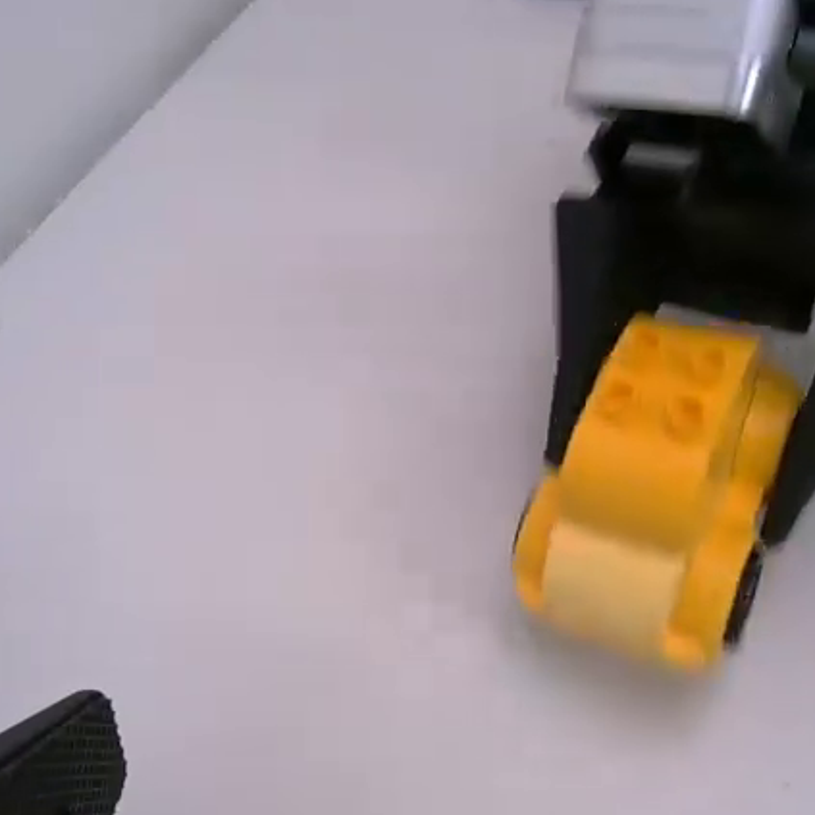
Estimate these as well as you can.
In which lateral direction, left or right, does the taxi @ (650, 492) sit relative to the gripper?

Right

